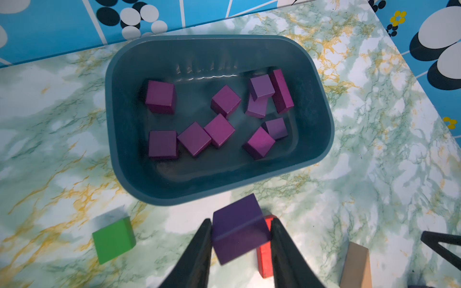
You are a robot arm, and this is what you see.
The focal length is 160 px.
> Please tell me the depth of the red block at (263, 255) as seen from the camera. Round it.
about 20 centimeters
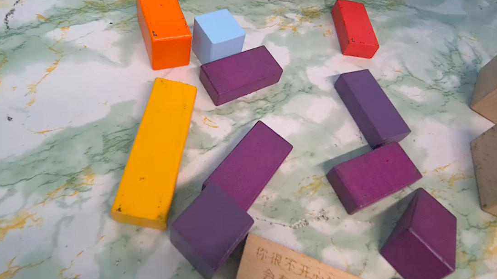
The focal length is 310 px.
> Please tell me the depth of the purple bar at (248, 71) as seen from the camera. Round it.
about 23 centimeters
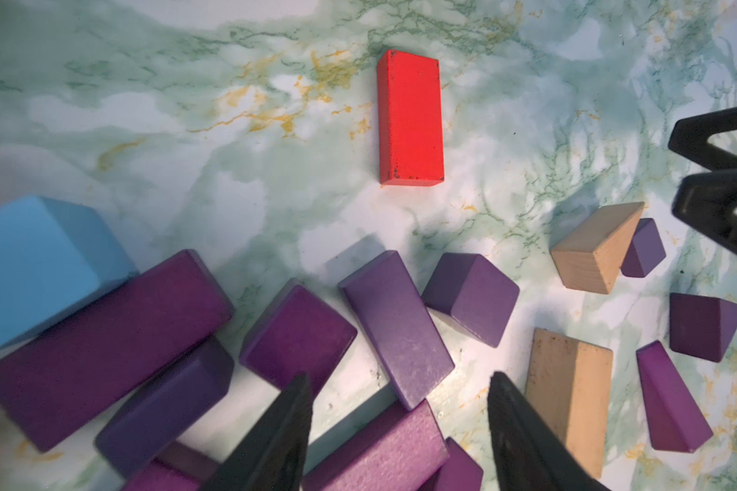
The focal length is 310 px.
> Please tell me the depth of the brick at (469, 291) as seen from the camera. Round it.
about 14 centimeters
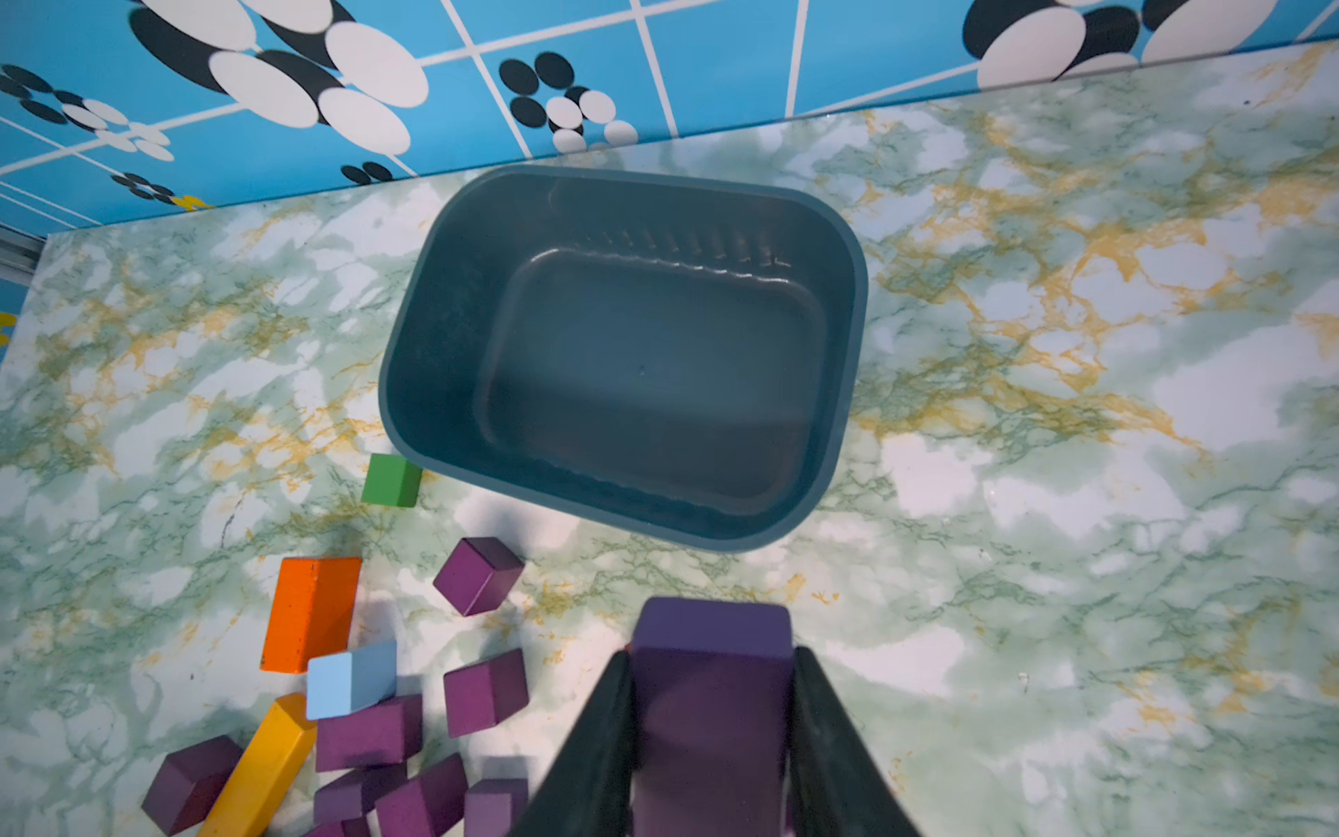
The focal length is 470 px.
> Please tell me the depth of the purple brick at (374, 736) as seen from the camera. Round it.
about 26 centimeters
